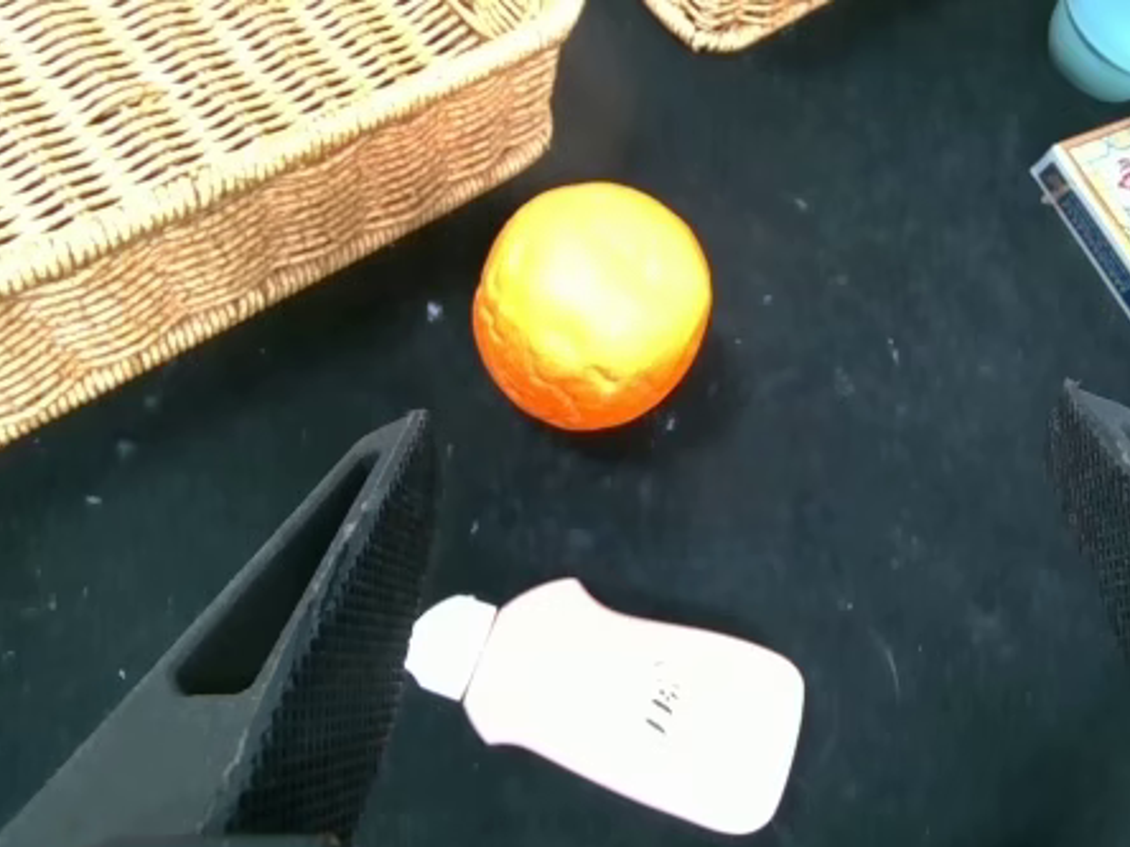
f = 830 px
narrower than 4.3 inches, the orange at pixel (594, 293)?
yes
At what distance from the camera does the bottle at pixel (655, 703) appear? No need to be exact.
9 inches
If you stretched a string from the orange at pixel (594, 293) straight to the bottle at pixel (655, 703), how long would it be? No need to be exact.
5 inches
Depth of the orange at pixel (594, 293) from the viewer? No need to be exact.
9 inches
